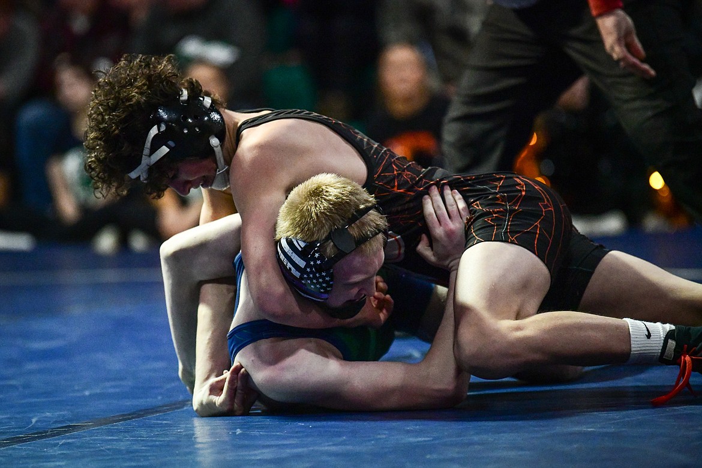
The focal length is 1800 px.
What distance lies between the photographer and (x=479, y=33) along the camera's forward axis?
23.6 ft

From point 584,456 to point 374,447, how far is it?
1.74 feet

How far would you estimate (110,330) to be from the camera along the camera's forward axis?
8.31 m

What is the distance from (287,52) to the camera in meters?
16.7

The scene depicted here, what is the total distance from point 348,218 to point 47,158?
12.6 m

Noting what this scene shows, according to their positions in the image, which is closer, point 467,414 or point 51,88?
point 467,414

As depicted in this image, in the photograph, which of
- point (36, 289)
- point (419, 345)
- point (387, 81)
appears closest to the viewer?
point (419, 345)

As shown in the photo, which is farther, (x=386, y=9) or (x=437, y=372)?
(x=386, y=9)

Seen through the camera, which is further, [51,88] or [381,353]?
[51,88]

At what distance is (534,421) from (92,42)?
13.7 m

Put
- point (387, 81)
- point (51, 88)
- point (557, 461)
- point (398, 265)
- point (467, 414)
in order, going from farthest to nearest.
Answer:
point (51, 88) > point (387, 81) > point (398, 265) > point (467, 414) > point (557, 461)

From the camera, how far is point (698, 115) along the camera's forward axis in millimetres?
5953

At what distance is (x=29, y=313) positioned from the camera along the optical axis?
957 cm

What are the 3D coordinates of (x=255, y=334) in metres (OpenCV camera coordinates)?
(-0.26, 0.28, 4.98)

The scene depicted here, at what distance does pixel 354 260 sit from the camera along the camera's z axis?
15.5ft

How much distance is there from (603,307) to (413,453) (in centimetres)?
184

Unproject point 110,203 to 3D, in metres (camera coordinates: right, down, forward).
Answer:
(-2.08, -0.26, 15.53)

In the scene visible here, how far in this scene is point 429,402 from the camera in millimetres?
4895

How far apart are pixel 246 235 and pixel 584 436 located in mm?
1251

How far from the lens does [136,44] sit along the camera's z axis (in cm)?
1636

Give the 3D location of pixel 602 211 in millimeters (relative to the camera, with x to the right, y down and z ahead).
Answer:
(1974, -179, 14117)

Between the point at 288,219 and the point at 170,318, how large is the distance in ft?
3.66

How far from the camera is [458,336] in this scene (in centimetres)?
485
